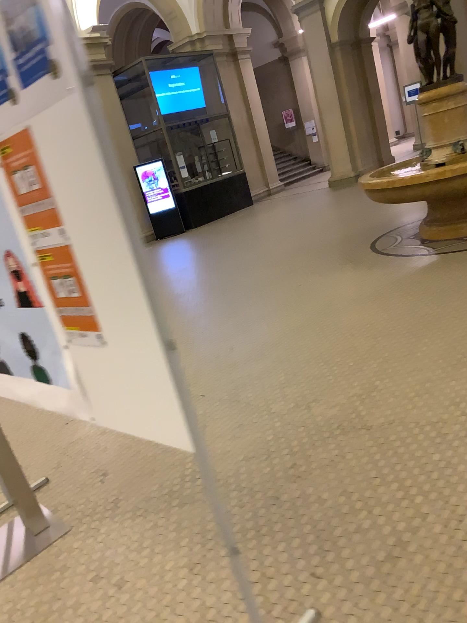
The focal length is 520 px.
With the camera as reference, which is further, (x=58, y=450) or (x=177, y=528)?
(x=58, y=450)

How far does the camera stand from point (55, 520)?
2.49 metres

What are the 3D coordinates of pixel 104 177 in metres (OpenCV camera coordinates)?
(-0.28, -0.28, 1.14)

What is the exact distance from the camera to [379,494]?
2.07m

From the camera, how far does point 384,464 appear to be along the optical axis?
7.36ft

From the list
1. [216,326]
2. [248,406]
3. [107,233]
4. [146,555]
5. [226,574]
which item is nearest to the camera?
[107,233]

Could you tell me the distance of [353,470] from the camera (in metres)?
2.27

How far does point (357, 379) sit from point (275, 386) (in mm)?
521

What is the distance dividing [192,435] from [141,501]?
1329 mm

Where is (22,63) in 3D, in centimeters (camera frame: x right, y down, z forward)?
(-49, -56, 121)

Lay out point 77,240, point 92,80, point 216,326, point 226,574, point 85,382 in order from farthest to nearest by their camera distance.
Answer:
point 216,326 > point 226,574 > point 85,382 > point 77,240 > point 92,80

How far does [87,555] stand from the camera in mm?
2203

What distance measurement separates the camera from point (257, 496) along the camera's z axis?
7.46 ft

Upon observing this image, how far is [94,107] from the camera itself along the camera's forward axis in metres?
1.12

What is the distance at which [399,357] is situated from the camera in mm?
3180

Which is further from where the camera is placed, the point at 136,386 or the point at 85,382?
the point at 85,382

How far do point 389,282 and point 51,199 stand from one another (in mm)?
3788

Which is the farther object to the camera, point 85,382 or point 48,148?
point 85,382

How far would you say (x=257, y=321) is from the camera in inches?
180

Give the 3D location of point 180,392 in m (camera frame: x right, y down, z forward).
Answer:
(-0.13, 0.22, 1.29)

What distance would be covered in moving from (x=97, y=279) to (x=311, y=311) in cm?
331

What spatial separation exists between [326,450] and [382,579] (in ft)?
2.63

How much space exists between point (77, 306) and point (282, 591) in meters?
1.18
